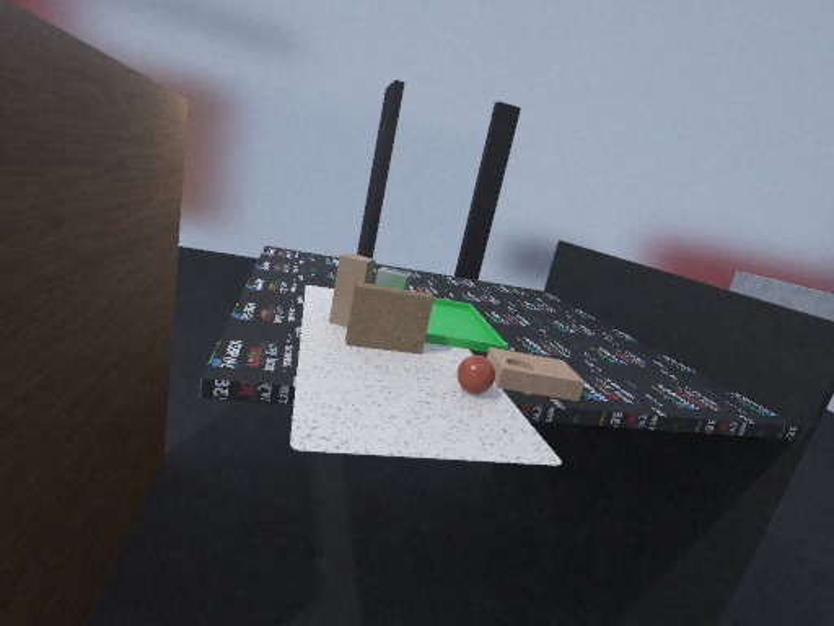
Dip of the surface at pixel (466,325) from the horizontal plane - 1 deg
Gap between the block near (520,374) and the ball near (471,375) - 3.0 cm
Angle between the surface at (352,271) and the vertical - 0 deg
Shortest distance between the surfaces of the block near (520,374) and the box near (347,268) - 24.4 cm
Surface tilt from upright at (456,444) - 90 deg
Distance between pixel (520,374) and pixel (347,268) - 35.3 cm
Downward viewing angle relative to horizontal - 15 deg
